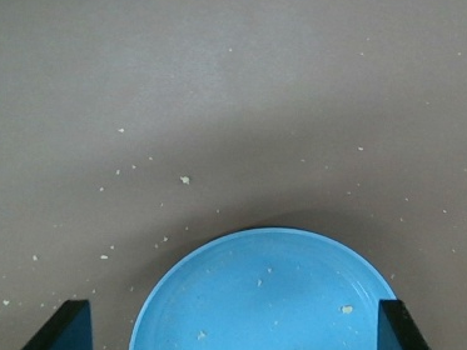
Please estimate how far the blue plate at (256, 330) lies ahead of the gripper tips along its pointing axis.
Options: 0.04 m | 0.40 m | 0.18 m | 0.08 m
0.18 m
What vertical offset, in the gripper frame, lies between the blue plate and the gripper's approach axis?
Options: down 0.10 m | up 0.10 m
down 0.10 m
